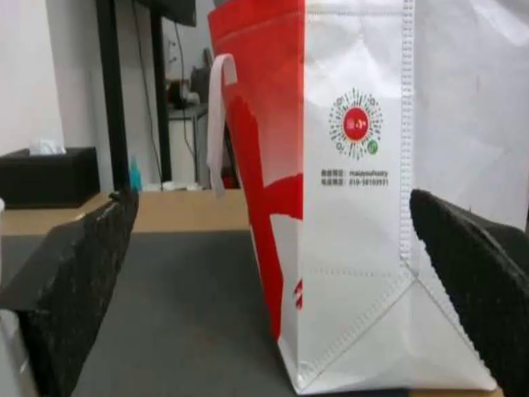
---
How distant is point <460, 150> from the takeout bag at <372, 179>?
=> Straight line: 7.5 centimetres.
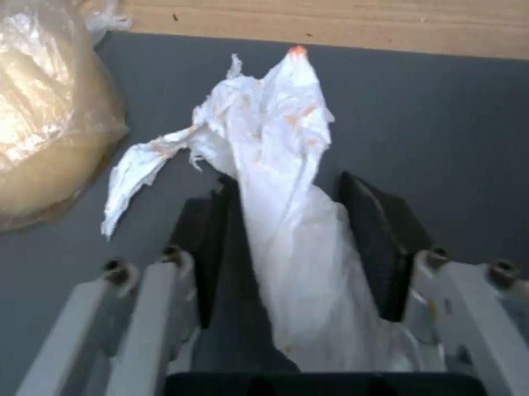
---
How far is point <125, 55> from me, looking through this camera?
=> 16.3 centimetres or so.
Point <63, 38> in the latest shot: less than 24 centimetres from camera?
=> yes
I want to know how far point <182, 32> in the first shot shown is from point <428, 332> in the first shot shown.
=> The distance is about 285.3 centimetres.
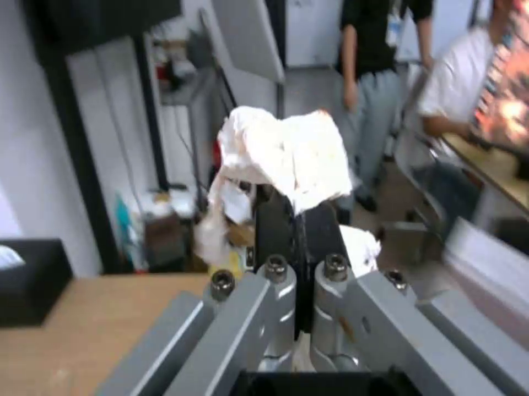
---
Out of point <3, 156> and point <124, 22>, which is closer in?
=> Point <3, 156> is closest.
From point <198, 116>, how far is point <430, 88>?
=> Around 144.7 centimetres, point to point.
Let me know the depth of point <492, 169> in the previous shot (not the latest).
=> It's 11.9 centimetres away.
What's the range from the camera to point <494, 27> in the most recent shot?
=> 138.9 centimetres or so.
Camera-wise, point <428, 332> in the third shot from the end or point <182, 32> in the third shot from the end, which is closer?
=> Should be point <428, 332> in the third shot from the end.
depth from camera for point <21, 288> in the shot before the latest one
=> Depth: 10.8 centimetres.
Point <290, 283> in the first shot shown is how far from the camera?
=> It's roughly 31.9 centimetres from the lens.
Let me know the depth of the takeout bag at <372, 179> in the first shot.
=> I'd estimate 29.4 centimetres.
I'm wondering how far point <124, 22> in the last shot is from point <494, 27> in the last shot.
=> Roughly 174.6 centimetres.
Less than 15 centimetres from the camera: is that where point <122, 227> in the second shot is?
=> yes
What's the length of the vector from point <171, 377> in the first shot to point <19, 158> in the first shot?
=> About 66.5 centimetres.
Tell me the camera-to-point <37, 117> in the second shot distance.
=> 11.3 centimetres or so.
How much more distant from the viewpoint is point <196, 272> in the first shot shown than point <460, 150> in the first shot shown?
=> Depth difference is 23.4 centimetres.
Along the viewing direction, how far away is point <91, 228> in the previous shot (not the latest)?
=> Around 11.8 centimetres.
